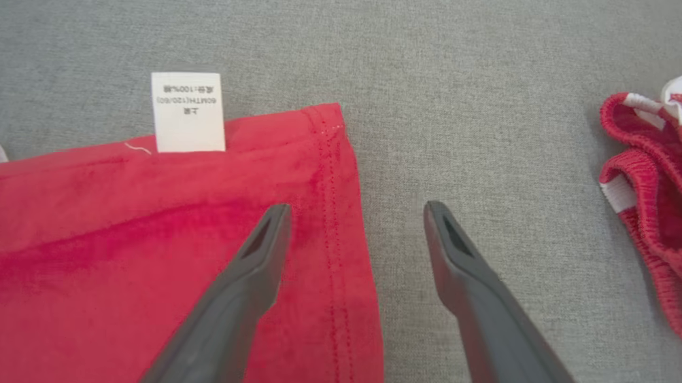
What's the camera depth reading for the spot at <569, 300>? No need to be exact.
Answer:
about 6 inches
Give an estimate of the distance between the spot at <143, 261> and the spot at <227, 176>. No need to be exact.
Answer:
about 2 inches
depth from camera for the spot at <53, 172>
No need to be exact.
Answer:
about 5 inches
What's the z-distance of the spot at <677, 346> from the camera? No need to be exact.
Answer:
about 5 inches
